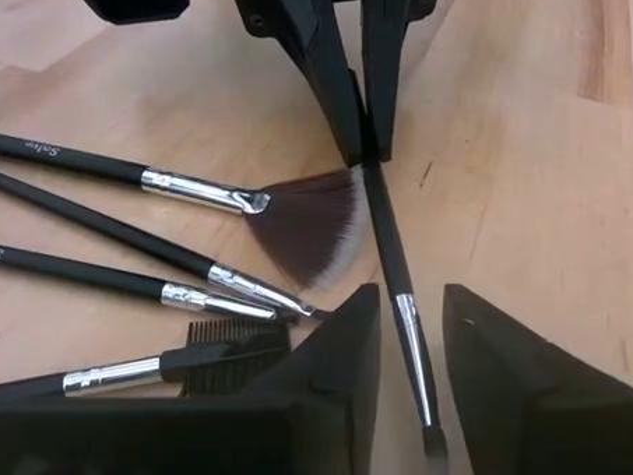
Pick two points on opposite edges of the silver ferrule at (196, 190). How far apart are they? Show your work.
Actual size: about 4.1 cm
Edge pixels: (142, 178), (266, 206)
Size in pixels = sqrt((266 - 142)^2 + (206 - 178)^2) = 127 px
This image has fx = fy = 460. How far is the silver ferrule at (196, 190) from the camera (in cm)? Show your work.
Distance from the camera = focal length * actual size / size in pixels = 460 * 4.1 / 127 = 14.9 cm
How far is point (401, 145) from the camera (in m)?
0.166
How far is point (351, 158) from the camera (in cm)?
14.7
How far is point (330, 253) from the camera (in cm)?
13.5
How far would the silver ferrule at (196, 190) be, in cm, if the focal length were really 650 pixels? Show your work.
Distance from the camera = focal length * actual size / size in pixels = 650 * 4.1 / 127 = 21.0 cm
